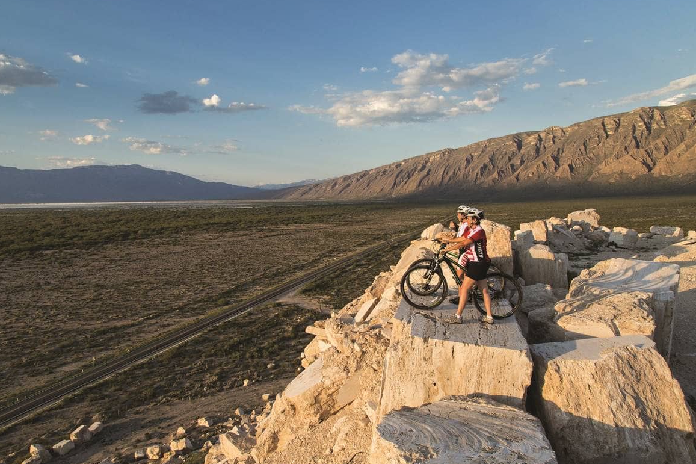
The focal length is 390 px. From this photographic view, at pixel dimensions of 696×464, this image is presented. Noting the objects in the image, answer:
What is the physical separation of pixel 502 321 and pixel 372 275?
61.1ft

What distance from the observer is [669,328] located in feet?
26.1

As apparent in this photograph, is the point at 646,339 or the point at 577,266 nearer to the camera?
the point at 646,339

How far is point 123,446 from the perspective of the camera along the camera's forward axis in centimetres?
878

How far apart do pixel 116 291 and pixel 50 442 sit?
50.9ft

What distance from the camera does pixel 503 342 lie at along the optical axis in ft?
19.0

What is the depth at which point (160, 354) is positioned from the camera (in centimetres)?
1372

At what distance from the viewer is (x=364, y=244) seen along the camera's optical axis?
4069 cm

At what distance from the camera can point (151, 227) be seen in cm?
5860

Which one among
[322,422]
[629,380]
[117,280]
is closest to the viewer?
[629,380]

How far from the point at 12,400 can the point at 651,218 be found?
68569 millimetres

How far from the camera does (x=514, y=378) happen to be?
18.0 feet

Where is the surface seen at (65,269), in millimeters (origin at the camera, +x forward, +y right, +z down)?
(29656, -21610, 2875)

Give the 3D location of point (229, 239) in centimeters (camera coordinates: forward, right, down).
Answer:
(4646, -1421, 97)

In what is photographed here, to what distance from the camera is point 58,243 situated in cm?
4092

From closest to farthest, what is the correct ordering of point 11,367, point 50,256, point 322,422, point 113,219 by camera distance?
point 322,422
point 11,367
point 50,256
point 113,219

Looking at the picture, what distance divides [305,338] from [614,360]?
1114 cm

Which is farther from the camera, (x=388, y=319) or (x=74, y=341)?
(x=74, y=341)

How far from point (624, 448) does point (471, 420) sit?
7.01ft

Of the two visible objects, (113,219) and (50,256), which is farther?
(113,219)

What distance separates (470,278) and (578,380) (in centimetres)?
217

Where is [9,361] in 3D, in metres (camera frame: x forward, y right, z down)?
(13.61, -11.91, 4.55)

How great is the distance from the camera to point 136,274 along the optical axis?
27.7m
